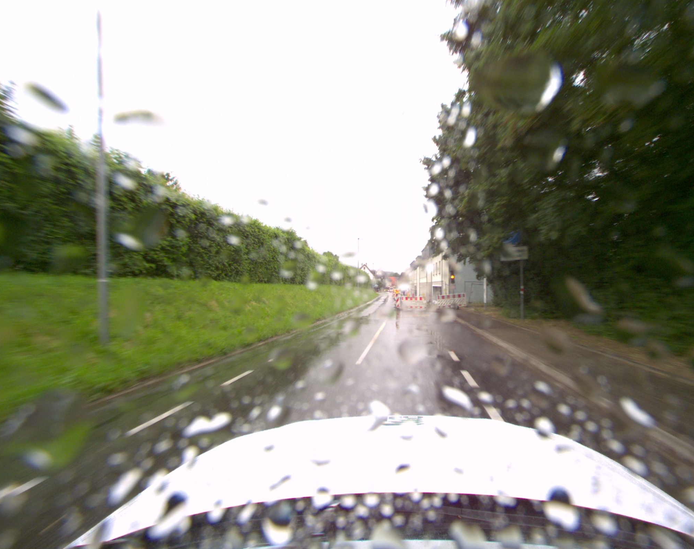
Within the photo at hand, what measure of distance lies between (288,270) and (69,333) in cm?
1934

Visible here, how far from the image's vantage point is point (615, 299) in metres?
7.53

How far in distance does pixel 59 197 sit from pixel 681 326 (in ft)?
48.9

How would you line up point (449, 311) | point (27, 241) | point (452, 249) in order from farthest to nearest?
1. point (452, 249)
2. point (449, 311)
3. point (27, 241)

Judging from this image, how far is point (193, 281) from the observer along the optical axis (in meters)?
14.9

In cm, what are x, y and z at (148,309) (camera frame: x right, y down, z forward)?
(-472, 88, 887)

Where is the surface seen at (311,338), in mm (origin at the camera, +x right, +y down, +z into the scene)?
(-1097, 2101, 11218)

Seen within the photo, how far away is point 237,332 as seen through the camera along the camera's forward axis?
10474 mm

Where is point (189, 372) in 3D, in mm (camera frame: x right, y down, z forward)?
(-3285, 2092, 7596)

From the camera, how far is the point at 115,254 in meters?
11.1

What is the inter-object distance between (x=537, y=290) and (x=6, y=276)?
53.4 ft

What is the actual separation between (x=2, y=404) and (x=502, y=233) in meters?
12.0

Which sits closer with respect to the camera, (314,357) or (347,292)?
(314,357)

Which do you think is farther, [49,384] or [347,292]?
[347,292]

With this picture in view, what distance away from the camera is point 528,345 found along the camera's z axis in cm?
741

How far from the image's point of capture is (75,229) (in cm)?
997

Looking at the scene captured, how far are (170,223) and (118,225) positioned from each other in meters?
2.77

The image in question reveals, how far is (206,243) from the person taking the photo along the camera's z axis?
15.6m

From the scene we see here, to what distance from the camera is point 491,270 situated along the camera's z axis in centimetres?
1617

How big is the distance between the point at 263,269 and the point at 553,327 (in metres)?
16.7

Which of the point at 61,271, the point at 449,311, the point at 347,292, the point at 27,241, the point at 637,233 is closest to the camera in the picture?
the point at 637,233

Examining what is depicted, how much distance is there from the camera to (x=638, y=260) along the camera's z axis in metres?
6.37

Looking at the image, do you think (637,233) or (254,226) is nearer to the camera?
(637,233)
